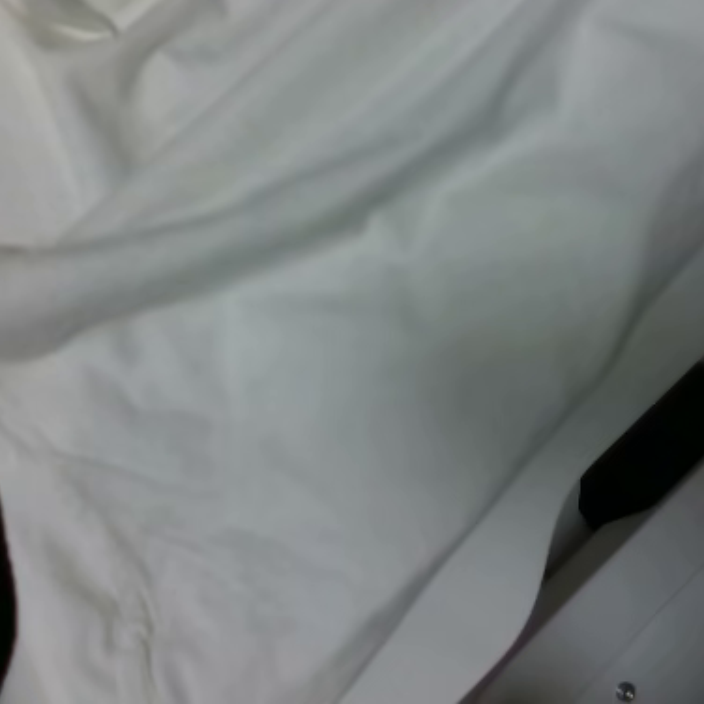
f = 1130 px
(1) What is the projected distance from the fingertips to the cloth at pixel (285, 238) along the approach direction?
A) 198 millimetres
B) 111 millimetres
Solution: A
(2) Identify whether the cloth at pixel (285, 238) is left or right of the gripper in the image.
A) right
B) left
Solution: B
